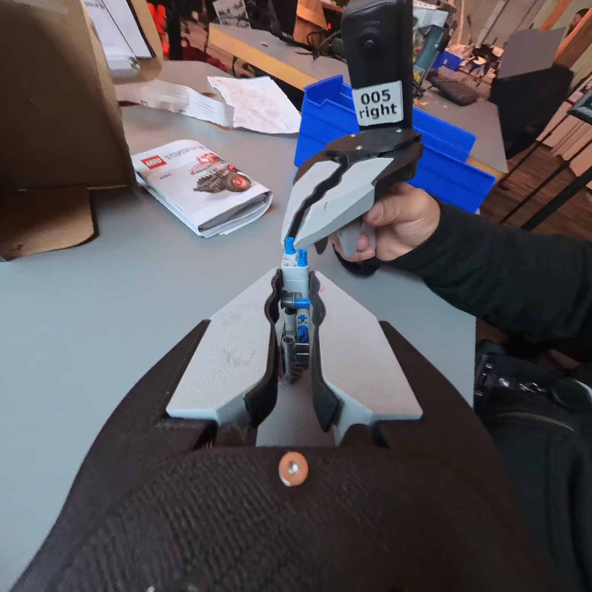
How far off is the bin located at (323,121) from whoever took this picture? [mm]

349 millimeters

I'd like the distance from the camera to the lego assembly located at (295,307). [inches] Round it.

5 inches

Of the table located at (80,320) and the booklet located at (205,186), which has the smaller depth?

the table

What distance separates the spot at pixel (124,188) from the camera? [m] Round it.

0.27 meters

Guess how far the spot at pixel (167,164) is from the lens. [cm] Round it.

28 centimeters

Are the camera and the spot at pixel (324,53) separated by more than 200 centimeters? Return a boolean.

false

